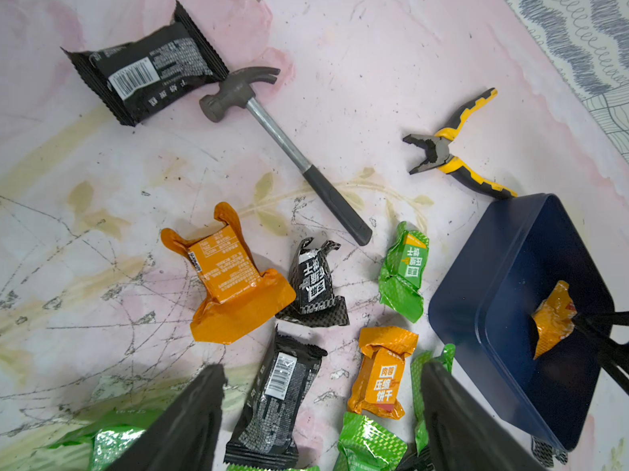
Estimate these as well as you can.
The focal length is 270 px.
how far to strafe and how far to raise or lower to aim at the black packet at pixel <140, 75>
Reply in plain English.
The horizontal and vertical correction to target the black packet at pixel <140, 75> is 11.2 centimeters to the left and 9.1 centimeters up.
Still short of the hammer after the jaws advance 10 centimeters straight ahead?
Yes.
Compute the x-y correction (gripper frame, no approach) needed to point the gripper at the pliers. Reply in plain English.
For the TCP to aim directly at the pliers, the required in-plane correction is 12.5 centimeters to the right and 1.8 centimeters up.
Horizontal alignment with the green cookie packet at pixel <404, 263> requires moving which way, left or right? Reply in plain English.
The green cookie packet at pixel <404, 263> is positioned to the gripper's right.
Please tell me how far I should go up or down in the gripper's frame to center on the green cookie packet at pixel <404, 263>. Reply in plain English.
The up/down move of the end effector in its own frame that lines it up with the green cookie packet at pixel <404, 263> is 5.1 centimeters down.
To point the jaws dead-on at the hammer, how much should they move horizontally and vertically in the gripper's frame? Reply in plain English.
To face the hammer head-on, the hand should translate 6.3 centimeters to the left and 8.0 centimeters up.
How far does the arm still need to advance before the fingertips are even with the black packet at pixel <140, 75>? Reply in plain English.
Along where the gripper points, the separation between its tips and the black packet at pixel <140, 75> is 12.5 centimeters.
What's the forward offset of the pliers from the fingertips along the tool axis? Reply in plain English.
Only counting the approach direction, the pliers are forward of the fingertip plane by 22.0 centimeters.
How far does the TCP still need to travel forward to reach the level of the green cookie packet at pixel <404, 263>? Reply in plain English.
In the pointing direction, the distance still to close between the jaws and the green cookie packet at pixel <404, 263> is 14.1 centimeters.
